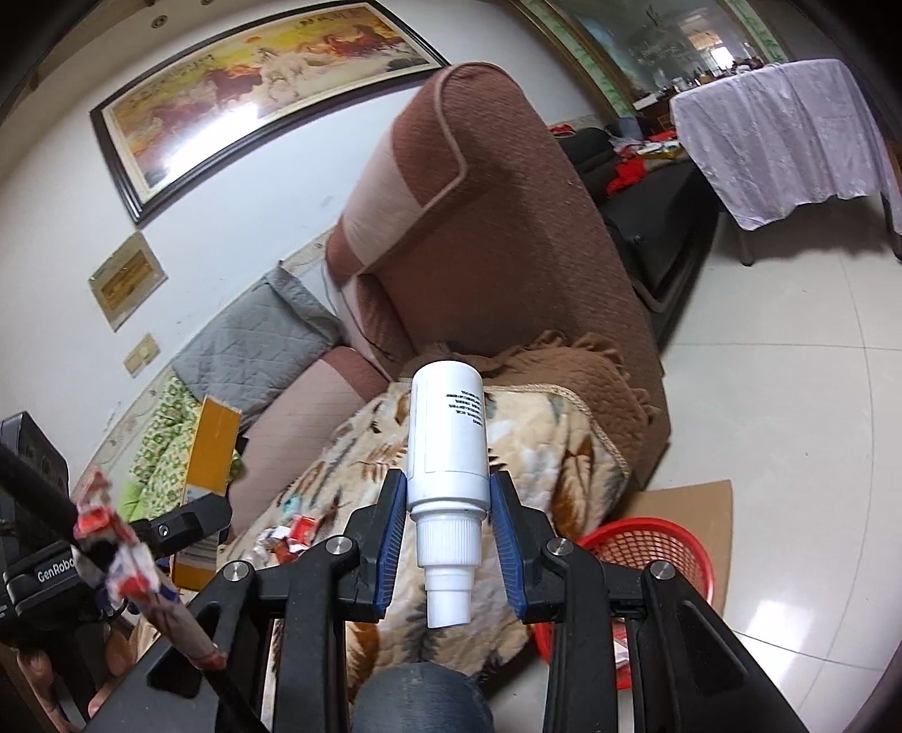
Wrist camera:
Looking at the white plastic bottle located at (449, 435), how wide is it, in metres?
0.028m
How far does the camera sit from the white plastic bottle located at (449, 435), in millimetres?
120mm
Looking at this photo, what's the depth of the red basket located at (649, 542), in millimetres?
351mm
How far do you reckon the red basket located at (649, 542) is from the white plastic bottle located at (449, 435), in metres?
0.388m
